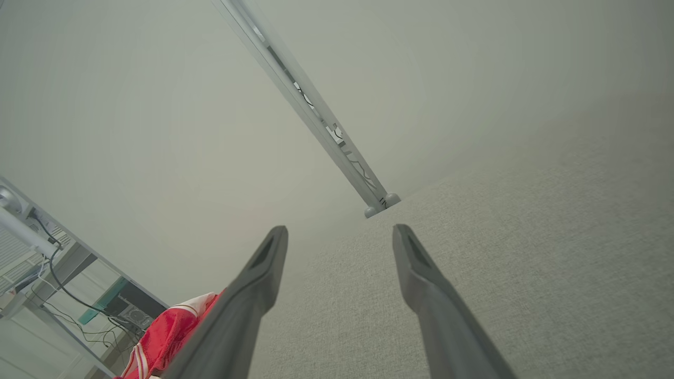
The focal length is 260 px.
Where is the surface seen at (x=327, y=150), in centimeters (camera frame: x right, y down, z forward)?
(-2.0, -10.4, 71.7)

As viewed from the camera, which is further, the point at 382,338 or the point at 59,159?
the point at 59,159

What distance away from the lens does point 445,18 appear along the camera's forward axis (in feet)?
1.814

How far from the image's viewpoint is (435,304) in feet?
0.236

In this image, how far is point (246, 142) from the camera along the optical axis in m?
0.730

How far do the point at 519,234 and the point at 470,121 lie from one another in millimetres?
486

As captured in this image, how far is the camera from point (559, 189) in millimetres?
253

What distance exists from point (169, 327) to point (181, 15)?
0.696m

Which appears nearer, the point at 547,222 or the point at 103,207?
the point at 547,222

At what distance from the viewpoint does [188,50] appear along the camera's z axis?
0.631m

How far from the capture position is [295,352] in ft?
0.967

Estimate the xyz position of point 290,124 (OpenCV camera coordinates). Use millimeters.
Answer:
(-120, -172, 698)

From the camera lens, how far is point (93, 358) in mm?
1213

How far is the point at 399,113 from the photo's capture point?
2.167 feet

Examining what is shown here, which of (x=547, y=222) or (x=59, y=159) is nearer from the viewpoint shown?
(x=547, y=222)

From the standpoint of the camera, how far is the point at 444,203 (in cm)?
35.6

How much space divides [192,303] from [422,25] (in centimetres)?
79.0

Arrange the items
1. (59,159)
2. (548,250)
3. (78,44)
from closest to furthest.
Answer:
(548,250) < (78,44) < (59,159)

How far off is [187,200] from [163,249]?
0.851ft

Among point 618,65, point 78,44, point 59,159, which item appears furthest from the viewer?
point 59,159

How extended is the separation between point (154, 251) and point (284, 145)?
2.189ft

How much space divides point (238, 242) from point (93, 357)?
1.127m

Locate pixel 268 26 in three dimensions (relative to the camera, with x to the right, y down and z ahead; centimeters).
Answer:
(-15.3, -37.6, 59.8)
